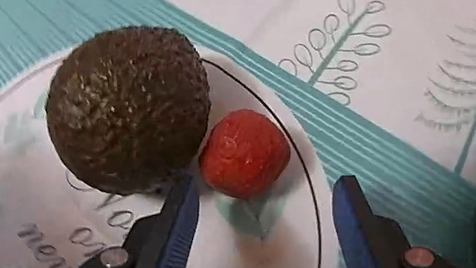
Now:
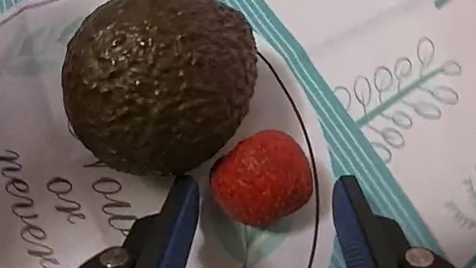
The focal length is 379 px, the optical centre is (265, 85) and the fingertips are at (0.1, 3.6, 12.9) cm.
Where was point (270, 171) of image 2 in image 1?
[244, 141]
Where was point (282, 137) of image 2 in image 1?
[246, 112]
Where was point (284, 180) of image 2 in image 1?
[259, 144]
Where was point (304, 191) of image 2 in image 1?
[281, 148]
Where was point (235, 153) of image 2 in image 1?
[212, 138]
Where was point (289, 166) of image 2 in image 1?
[260, 132]
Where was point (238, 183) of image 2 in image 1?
[223, 162]
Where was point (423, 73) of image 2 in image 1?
[351, 21]
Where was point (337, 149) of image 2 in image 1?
[299, 109]
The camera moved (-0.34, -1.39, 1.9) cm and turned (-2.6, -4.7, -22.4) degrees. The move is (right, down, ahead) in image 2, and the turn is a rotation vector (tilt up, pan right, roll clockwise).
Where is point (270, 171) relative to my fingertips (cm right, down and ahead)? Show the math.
Match in image 1: (244, 141)
Lens distortion: small
Without the rotation = (244, 141) rotated by (2.6, 4.7, 22.4) degrees = (258, 118)
Parallax in y = 118 − 171 = -53 px
Pixels from centre = 118 − 85 = 33 px
Depth = (focal length × move down − pixels from centre × move ahead) / parallax = (379 × (-1.39) − 33 × 1.9) / (-53) = (-526.81 − 62.7) / (-53) = -589.51 / (-53) = 11.1 cm
Right of the camera = (x − centre x) × depth / focal length = (270 − 265) × 11.1 / 379 = 0.1 cm
Down from the camera = (y − centre y) × depth / focal length = (171 − 85) × 11.1 / 379 = 2.5 cm
From the fingertips = (right, down, depth) − fingertips = (0.1, 2.5, 11.1) − (0.1, 3.6, 12.9) = (0.0, -1.1, -1.8) cm
Is that point where the fingertips would close? maybe
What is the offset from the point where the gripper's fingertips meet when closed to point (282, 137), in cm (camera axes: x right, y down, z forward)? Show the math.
Match in image 1: (246, 112)
Lens distortion: small
Without the rotation = (246, 112) rotated by (2.6, 4.7, 22.4) degrees = (271, 92)
Parallax in y = 92 − 137 = -45 px
Pixels from centre = 92 − 85 = 7 px
Depth = (focal length × move down − pixels from centre × move ahead) / parallax = (379 × (-1.39) − 7 × 1.9) / (-45) = (-526.81 − 13.3) / (-45) = -540.11 / (-45) = 12.0 cm
Right of the camera = (x − centre x) × depth / focal length = (282 − 265) × 12.0 / 379 = 0.5 cm
Down from the camera = (y − centre y) × depth / focal length = (137 − 85) × 12.0 / 379 = 1.6 cm
From the fingertips = (right, down, depth) − fingertips = (0.5, 1.6, 12.0) − (0.1, 3.6, 12.9) = (0.4, -2.0, -0.9) cm
Is that point where the fingertips would close? no
